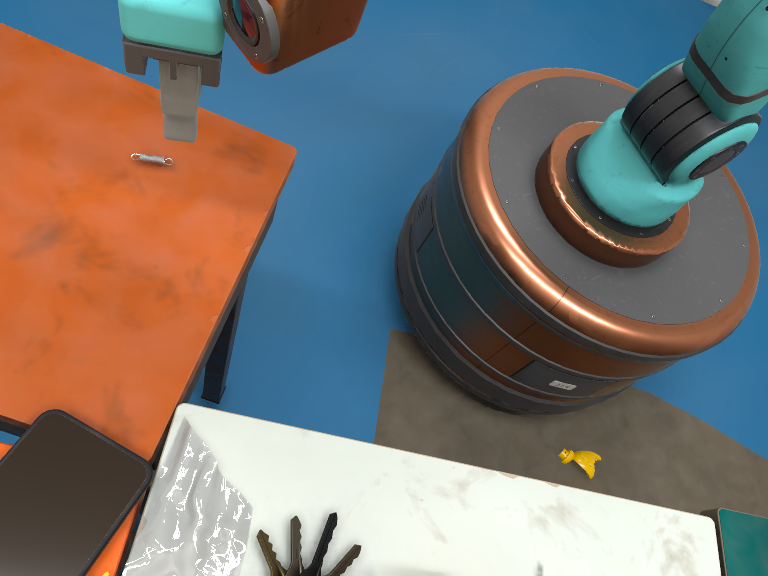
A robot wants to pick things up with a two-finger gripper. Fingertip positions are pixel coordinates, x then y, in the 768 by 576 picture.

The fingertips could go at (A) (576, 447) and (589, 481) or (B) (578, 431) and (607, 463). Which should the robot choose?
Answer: A

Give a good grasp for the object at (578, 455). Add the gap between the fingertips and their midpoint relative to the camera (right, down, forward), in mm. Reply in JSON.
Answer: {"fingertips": [[564, 443], [591, 479]], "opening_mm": 89, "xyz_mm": [410, 366, 1268]}

